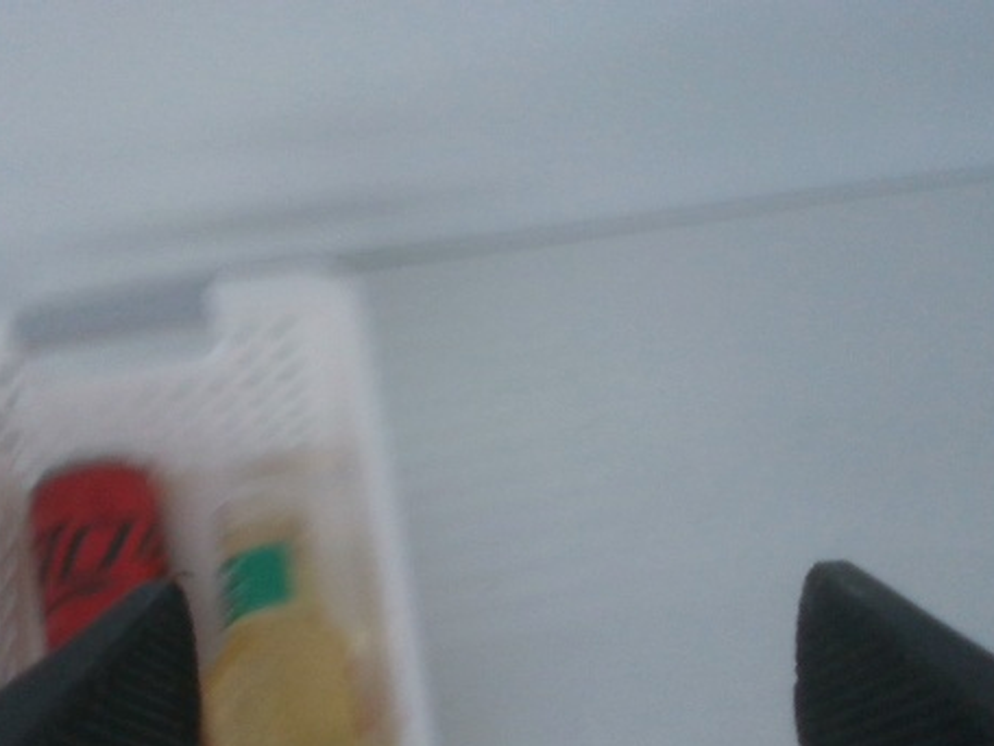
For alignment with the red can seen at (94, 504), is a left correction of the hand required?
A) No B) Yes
B)
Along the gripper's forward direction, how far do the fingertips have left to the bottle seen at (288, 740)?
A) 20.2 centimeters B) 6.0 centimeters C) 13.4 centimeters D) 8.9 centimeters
A)
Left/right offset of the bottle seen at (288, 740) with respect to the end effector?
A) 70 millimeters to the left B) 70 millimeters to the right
A)
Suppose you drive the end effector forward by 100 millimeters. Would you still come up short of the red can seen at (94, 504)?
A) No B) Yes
B)
